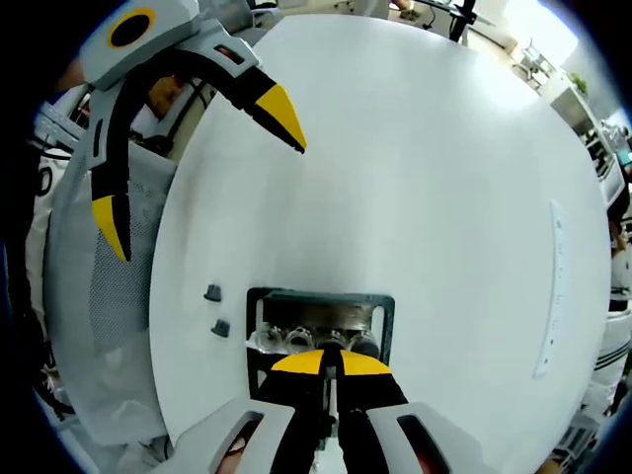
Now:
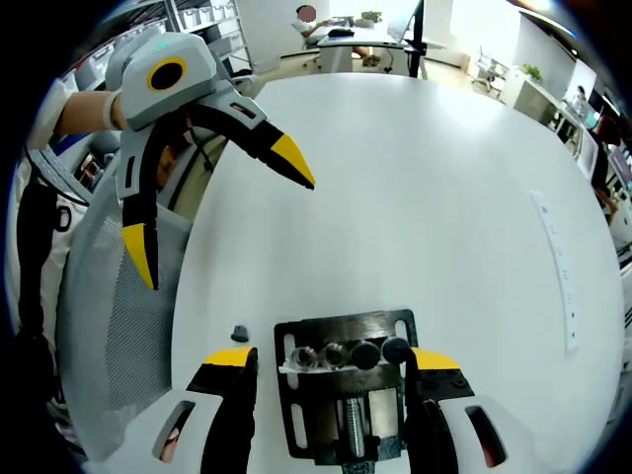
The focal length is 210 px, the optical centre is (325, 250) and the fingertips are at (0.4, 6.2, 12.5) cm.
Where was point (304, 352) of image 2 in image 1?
[270, 333]
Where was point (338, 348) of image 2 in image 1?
[305, 335]
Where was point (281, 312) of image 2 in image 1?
[258, 275]
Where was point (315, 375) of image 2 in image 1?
[279, 355]
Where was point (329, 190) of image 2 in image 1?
[327, 151]
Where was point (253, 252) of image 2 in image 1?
[235, 206]
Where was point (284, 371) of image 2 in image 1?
[250, 346]
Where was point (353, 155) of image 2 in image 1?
[365, 112]
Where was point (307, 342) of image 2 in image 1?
[276, 319]
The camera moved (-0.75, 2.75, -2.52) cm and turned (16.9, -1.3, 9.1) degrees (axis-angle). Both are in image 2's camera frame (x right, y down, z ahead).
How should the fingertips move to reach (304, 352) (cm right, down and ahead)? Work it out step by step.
Same point in image 1: (270, 333)
Lens distortion: small
With the camera's turn undone = (270, 333) rotated by (-16.9, 1.3, -9.1) degrees = (287, 425)
Parallax in y = 425 - 352 = 73 px
Pixels from centre = 425 - 250 = 175 px
Depth = (focal length * move down - pixels from centre * move ahead) / parallax = (210 * 2.75 - 175 * (-2.52)) / 73 = (577.5 - (-441)) / 73 = 1018.5 / 73 = 14.0 cm
Right of the camera ~ -1.5 cm
Down from the camera ~ 7.4 cm
Offset = (right, down, depth) - fingertips = (-1.5, 7.4, 14.0) - (0.4, 6.2, 12.5) = (-1.9, 1.2, 1.5) cm
Between the fingers? maybe
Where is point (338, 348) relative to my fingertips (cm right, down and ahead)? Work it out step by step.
Same point in image 1: (305, 335)
Lens distortion: small
With the camera's turn undone = (305, 335) rotated by (-16.9, 1.3, -9.1) degrees = (328, 422)
Parallax in y = 422 - 348 = 74 px
Pixels from centre = 422 - 250 = 172 px
Depth = (focal length * move down - pixels from centre * move ahead) / parallax = (210 * 2.75 - 172 * (-2.52)) / 74 = (577.5 - (-433.44)) / 74 = 1010.94 / 74 = 13.7 cm
Right of the camera ~ 0.9 cm
Down from the camera ~ 6.8 cm
Offset = (right, down, depth) - fingertips = (0.9, 6.8, 13.7) - (0.4, 6.2, 12.5) = (0.5, 0.6, 1.2) cm
Between the fingers? maybe
